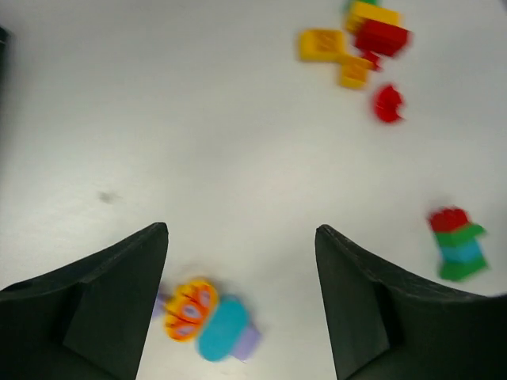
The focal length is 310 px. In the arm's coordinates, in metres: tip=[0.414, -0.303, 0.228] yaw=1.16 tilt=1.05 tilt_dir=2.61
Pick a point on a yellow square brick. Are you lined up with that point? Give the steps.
Yellow square brick: at (321, 45)
Where the gripper would land if lowered vertically: (208, 237)
Error right in the image ≈ 0.126 m
Error up in the image ≈ 0.229 m
Image right, in the arm's axes = (cos(yaw), sin(yaw)) = (cos(1.16), sin(1.16)) = (0.399, 0.917)
Image up, in the arm's axes = (-sin(yaw), cos(yaw)) = (-0.917, 0.399)
Move = error right × image right + error up × image up = 0.126 × (0.399, 0.917) + 0.229 × (-0.917, 0.399) = (-0.160, 0.207) m
Goal = tip + move = (0.414, -0.303) + (-0.160, 0.207) = (0.254, -0.096) m
Length of the move = √((-0.160)² + 0.207²) = 0.262 m
Lined up (within 0.02 m)? 0.262 ≥ 0.02, so no
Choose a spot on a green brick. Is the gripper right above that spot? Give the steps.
Green brick: at (446, 239)
Where the gripper would land if lowered vertically: (208, 237)
Error right in the image ≈ 0.288 m
Error up in the image ≈ -0.001 m
Image right, in the arm's axes = (cos(yaw), sin(yaw)) = (cos(1.16), sin(1.16)) = (0.399, 0.917)
Image up, in the arm's axes = (-sin(yaw), cos(yaw)) = (-0.917, 0.399)
Move = error right × image right + error up × image up = 0.288 × (0.399, 0.917) + (-0.001) × (-0.917, 0.399) = (0.116, 0.264) m
Goal = tip + move = (0.414, -0.303) + (0.116, 0.264) = (0.530, -0.039) m
Length of the move = √(0.116² + 0.264²) = 0.288 m
Lined up (within 0.02 m)? 0.288 ≥ 0.02, so no
